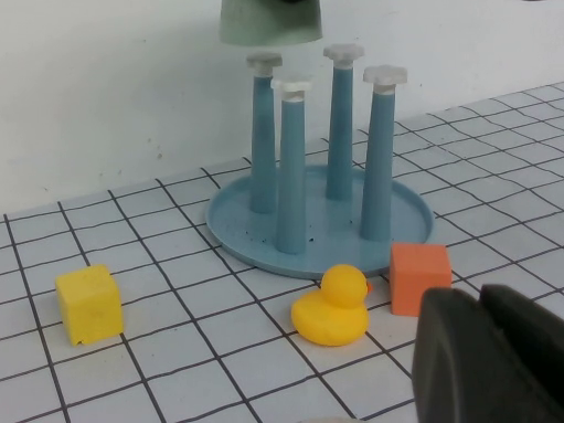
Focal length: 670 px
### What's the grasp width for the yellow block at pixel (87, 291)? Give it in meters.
0.037

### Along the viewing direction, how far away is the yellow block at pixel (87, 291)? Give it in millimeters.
425

